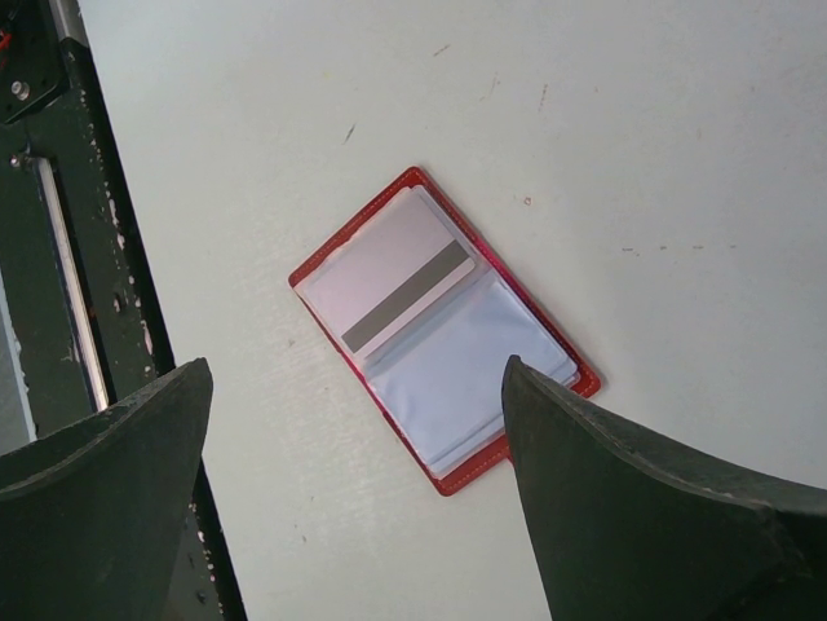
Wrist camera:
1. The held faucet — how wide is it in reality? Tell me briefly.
I don't see any held faucet in this image.
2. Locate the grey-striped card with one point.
(394, 291)
